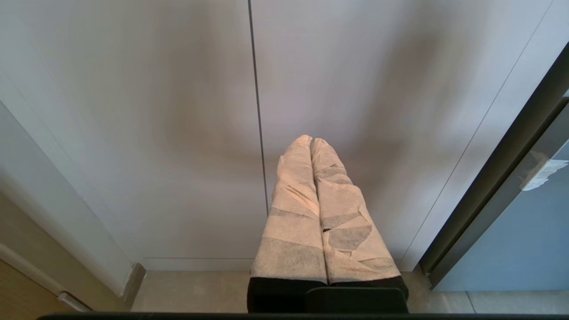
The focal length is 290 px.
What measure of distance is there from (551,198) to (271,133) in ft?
2.082

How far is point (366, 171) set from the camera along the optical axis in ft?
2.212

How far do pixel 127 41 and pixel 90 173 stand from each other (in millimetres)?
328

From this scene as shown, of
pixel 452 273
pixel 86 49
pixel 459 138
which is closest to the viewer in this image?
pixel 86 49

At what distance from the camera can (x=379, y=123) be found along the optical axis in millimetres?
575

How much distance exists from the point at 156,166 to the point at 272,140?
0.258 meters

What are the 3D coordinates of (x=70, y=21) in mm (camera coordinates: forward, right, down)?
(406, -304, -204)

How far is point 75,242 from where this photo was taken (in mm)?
628

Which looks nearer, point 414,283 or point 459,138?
point 459,138

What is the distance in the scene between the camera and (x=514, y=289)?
1.032 meters

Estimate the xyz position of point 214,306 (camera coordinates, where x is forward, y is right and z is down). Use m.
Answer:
(0.975, -0.239, 0.480)

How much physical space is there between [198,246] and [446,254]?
2.584 feet

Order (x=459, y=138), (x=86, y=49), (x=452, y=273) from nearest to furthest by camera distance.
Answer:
(x=86, y=49) < (x=459, y=138) < (x=452, y=273)

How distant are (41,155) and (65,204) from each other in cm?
11.6

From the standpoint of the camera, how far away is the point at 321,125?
571 mm

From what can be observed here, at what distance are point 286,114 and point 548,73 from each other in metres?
0.498

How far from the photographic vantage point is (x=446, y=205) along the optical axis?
785 millimetres

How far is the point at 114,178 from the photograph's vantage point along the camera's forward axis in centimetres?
63.3

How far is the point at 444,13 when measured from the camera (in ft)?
1.417

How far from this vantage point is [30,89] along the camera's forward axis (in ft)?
1.547

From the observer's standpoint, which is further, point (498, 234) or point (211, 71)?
point (498, 234)

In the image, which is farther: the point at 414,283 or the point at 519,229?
the point at 414,283

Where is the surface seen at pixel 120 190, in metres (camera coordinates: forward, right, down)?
(0.661, -0.377, 0.058)
